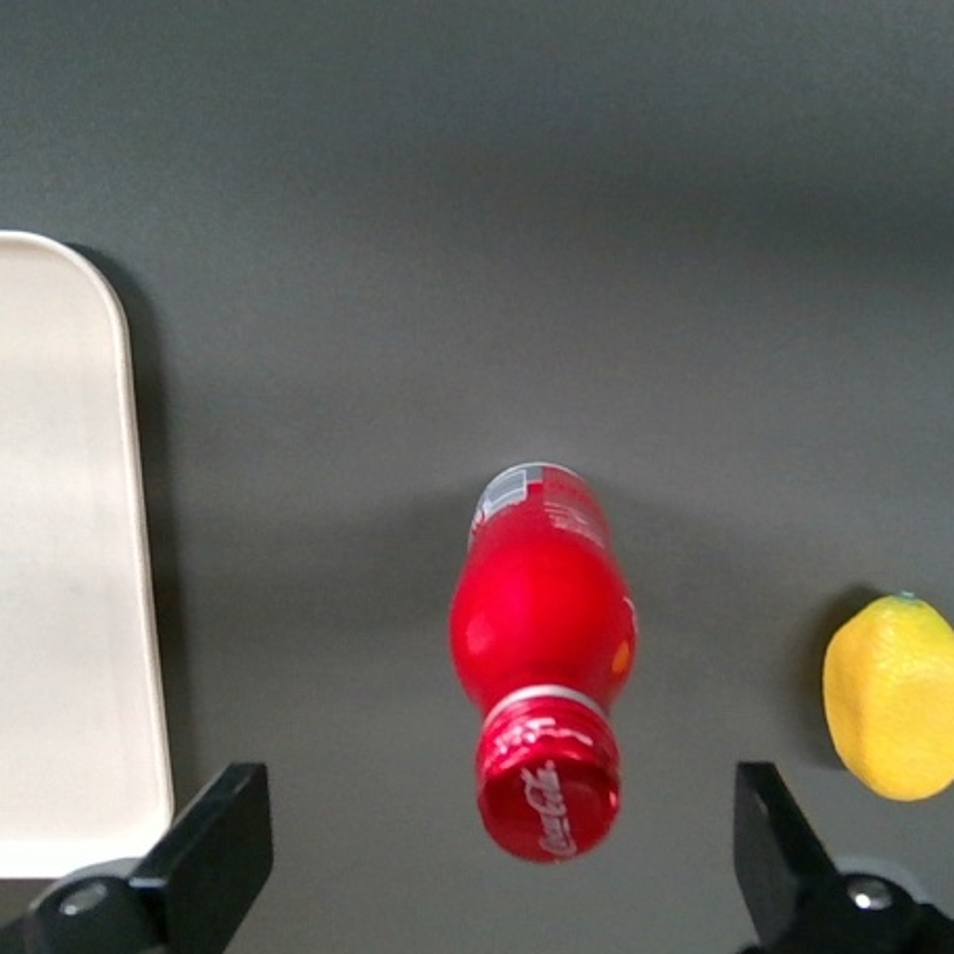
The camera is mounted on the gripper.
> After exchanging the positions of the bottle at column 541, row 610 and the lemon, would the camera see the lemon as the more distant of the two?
No
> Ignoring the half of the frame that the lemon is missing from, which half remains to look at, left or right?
Right
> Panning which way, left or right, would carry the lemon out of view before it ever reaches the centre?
Left
